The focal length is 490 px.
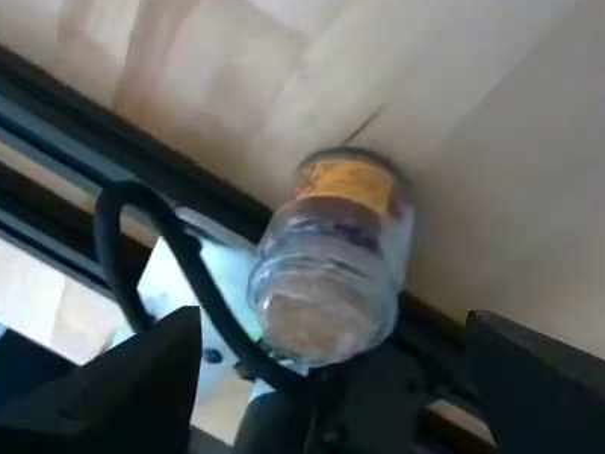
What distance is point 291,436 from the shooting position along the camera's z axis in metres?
0.150

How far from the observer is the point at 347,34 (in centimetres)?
13.9

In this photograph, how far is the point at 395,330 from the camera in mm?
186

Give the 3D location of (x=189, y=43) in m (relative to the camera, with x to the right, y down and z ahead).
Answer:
(-0.035, -0.056, 0.151)

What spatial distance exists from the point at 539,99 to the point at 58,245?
7.42 inches

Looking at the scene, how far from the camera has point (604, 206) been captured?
15.2 centimetres

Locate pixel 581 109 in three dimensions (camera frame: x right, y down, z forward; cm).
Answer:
(7.4, -3.1, 13.5)

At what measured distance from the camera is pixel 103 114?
0.173 meters

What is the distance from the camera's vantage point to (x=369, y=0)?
0.132 meters

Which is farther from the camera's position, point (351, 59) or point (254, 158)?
point (254, 158)

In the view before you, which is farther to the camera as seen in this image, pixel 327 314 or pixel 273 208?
pixel 273 208

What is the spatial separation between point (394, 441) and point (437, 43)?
4.38 inches

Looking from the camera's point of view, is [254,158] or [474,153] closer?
[474,153]

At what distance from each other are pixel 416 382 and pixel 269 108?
0.099m

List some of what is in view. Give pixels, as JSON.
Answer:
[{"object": "black cable", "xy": [198, 276]}, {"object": "small clear jar", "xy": [330, 258]}]

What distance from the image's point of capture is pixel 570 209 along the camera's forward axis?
0.155 meters

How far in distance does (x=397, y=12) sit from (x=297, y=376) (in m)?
0.116

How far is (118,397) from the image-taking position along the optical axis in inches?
2.49
